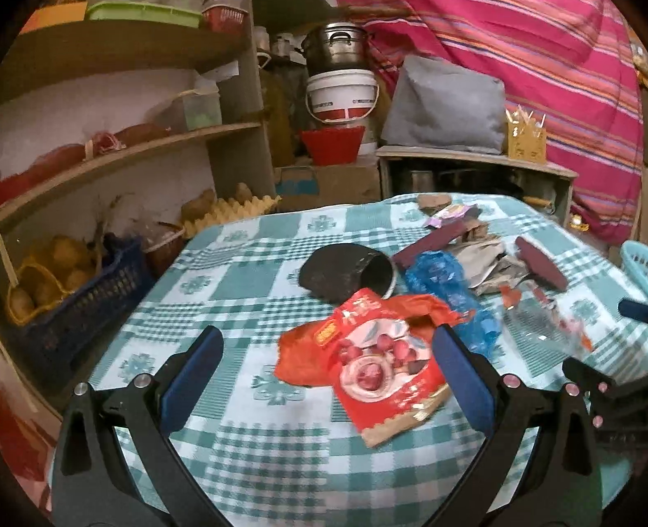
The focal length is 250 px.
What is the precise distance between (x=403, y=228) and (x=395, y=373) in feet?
0.932

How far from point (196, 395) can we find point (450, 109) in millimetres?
975

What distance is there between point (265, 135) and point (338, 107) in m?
0.342

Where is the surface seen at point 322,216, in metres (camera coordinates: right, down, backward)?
(-0.002, -0.083, -0.449)

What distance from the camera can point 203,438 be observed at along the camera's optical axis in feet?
0.446

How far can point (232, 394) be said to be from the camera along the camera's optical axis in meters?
0.172

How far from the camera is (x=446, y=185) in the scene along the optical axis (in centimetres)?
97.8

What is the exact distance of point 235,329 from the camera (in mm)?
241

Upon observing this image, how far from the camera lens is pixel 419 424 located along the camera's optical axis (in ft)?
0.440

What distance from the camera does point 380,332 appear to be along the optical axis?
163 mm

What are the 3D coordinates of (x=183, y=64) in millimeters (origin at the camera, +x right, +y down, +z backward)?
(-468, -653, -547)

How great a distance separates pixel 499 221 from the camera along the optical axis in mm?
376

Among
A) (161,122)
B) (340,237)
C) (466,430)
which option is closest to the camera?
(466,430)

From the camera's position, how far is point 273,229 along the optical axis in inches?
17.04

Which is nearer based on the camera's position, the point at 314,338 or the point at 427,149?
the point at 314,338

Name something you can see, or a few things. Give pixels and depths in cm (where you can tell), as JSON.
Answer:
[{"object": "pot", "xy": [338, 43], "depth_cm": 71.5}, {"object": "red snack wrapper", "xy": [367, 357], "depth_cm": 15.8}, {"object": "green checked tablecloth", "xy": [243, 455], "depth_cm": 12.7}, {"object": "crumpled blue plastic bag", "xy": [445, 287], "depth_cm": 18.6}, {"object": "blue crate", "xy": [79, 291]}]

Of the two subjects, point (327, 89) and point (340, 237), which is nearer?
point (340, 237)

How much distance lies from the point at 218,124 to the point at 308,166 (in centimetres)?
31.9
